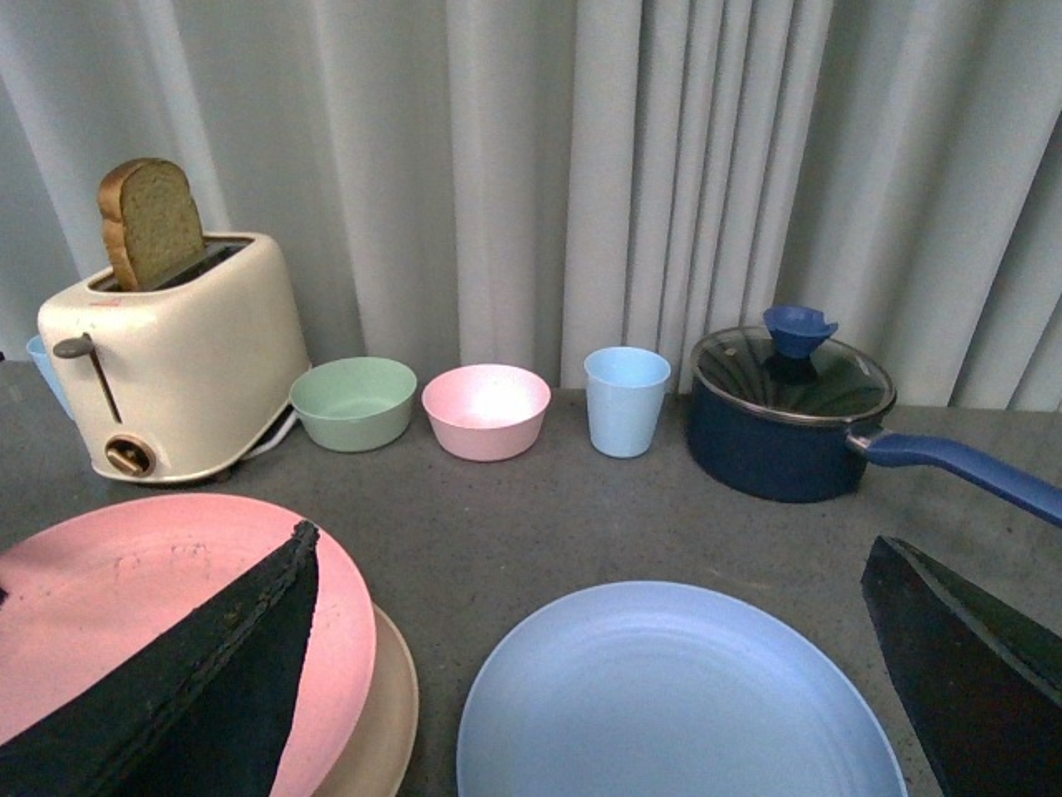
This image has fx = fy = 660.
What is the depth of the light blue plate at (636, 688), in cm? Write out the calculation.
Actual span ≈ 21.1 cm
Edges: (472, 689), (853, 689)
Span in the image = 853 - 472 = 381 px
Depth = focal length * actual span / span in the image = 660 * 21.1 / 381 = 36.6 cm
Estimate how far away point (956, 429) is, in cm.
65.5
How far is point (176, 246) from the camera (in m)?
0.58
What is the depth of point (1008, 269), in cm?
62.1
